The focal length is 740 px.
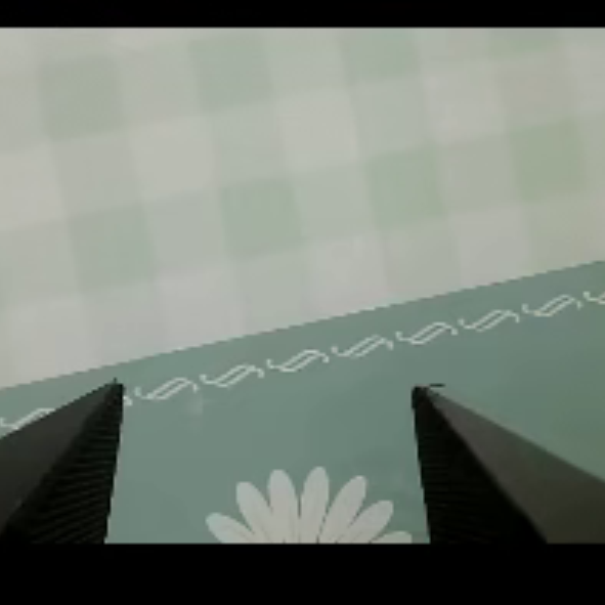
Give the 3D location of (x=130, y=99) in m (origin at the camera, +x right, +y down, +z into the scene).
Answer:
(-0.089, -0.105, 0.379)

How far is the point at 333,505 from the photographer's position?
15.50 inches

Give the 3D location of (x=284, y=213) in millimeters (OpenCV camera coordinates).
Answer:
(-10, -47, 389)

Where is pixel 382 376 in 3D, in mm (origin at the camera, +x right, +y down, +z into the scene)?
(42, 39, 395)

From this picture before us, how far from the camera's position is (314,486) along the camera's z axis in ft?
1.287

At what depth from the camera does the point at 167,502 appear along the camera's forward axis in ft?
1.258

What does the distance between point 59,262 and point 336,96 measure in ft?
0.554

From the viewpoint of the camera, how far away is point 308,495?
1.287ft

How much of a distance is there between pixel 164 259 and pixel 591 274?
23.1 centimetres

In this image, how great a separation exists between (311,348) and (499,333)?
102 millimetres

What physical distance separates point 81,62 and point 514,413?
29.5 centimetres

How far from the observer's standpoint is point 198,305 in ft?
1.262

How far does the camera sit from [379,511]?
1.301 feet

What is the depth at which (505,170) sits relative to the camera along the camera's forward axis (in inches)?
15.80

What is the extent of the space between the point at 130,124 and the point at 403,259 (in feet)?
0.525

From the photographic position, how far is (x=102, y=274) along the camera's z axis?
0.379m

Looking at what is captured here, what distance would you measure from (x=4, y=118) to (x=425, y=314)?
24.2cm

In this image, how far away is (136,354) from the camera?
38.2 cm
